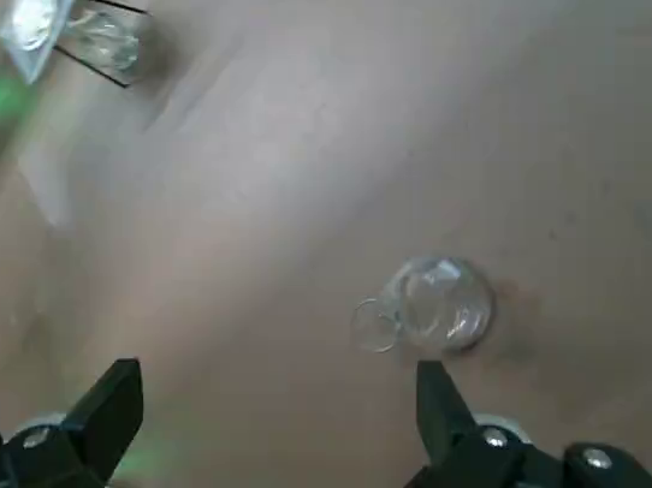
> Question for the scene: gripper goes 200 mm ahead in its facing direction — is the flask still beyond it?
Yes.
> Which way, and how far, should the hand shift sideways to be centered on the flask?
Right by 124 mm.
